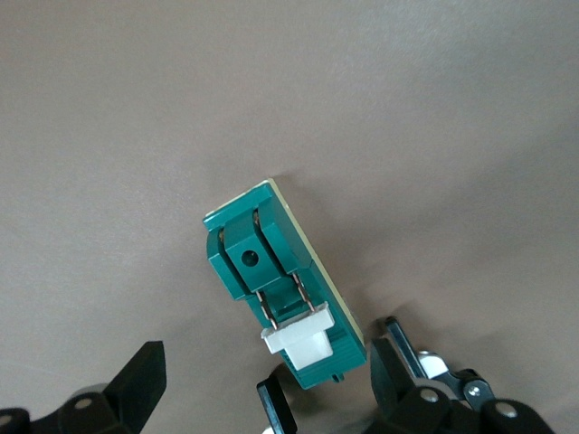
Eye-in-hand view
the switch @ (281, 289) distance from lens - 19.3 cm
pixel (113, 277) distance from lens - 24.0 cm
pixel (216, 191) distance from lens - 22.0 cm
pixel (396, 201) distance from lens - 21.1 cm
